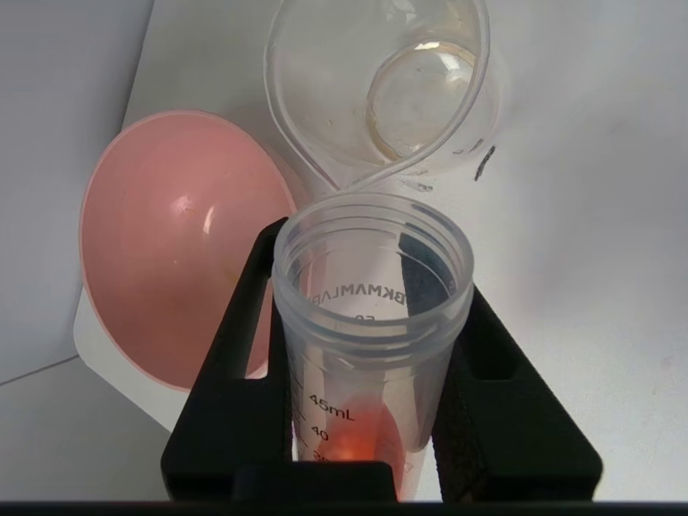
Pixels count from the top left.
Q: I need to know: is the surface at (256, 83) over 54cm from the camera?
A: No
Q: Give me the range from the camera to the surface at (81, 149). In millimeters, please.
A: 311mm
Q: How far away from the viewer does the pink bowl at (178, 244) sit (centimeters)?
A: 30cm
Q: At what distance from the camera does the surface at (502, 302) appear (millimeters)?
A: 260mm
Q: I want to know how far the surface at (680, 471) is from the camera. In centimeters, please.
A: 24cm
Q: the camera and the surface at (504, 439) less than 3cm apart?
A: No
